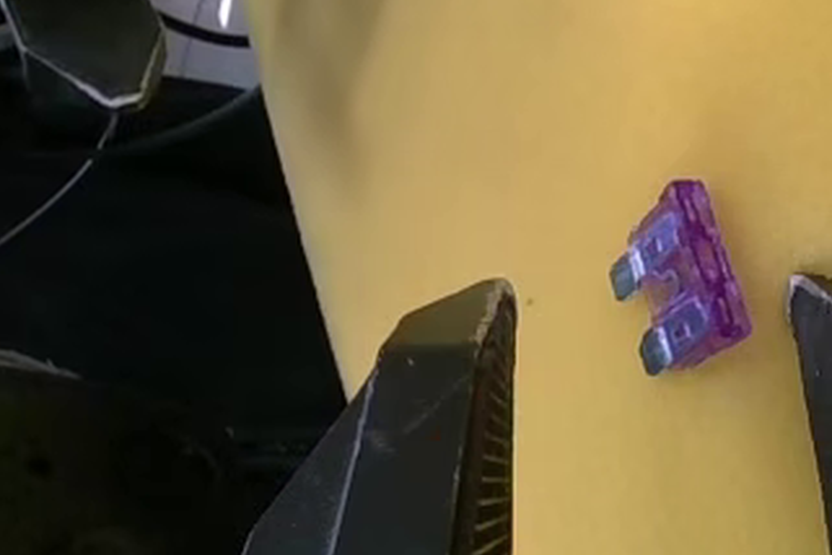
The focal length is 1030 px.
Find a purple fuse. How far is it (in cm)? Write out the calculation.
Pixel: (680, 281)
Opposite edges: (650, 211), (702, 361)
Span in pixels = √((702 − 650)² + (361 − 211)²) = 159 px
Physical span ≈ 1.7 cm
Distance = focal length × physical span / span in pixels = 1030 × 1.7 / 159 = 11.0 cm
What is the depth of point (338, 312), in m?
0.220
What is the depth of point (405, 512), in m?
0.064
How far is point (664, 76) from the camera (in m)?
0.121
